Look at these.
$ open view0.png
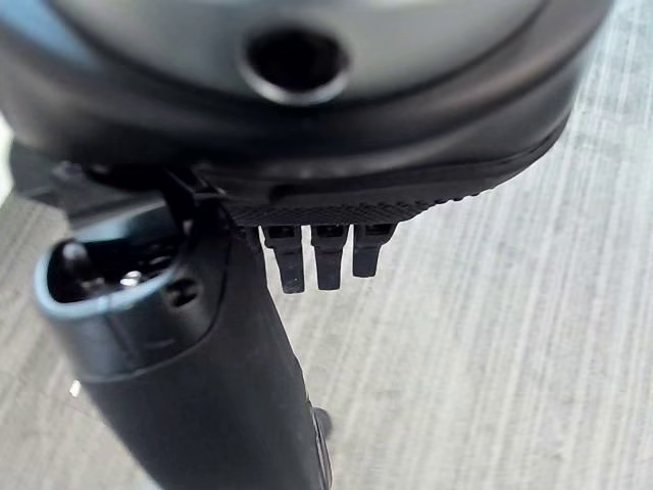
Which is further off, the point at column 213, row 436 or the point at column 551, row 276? point at column 551, row 276
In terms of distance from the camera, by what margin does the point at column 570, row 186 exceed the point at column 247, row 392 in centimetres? 54.0
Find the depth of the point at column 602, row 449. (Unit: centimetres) 50.6
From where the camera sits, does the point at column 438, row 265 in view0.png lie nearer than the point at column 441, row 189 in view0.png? no
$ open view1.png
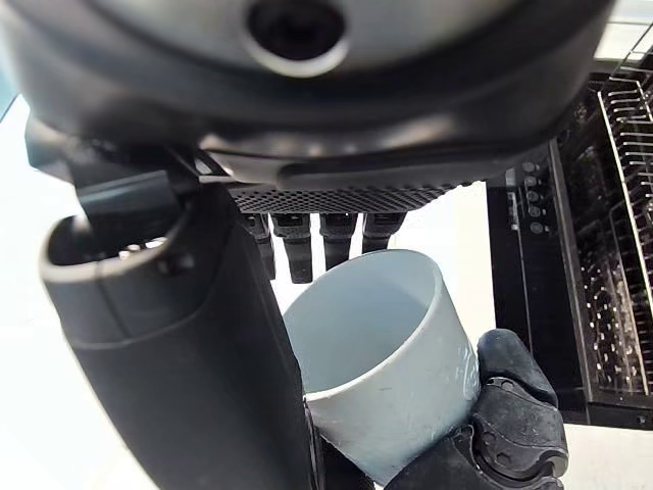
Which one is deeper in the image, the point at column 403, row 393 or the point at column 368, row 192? point at column 403, row 393
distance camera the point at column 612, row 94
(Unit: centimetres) 47.2
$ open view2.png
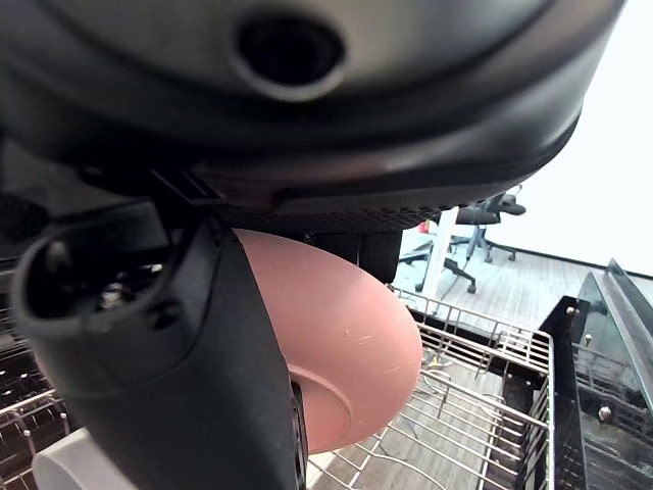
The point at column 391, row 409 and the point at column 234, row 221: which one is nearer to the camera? point at column 234, row 221
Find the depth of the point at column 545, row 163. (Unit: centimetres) 6.5
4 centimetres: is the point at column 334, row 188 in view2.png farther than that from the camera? yes
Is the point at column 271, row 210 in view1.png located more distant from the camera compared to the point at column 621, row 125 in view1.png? no
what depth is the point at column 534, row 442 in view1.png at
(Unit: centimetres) 10.4
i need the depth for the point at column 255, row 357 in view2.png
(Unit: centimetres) 6.9
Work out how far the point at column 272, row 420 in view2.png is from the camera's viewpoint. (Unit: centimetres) 7.5
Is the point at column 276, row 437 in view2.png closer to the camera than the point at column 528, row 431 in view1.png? yes
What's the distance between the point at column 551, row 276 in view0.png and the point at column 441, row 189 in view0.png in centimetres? 64.5
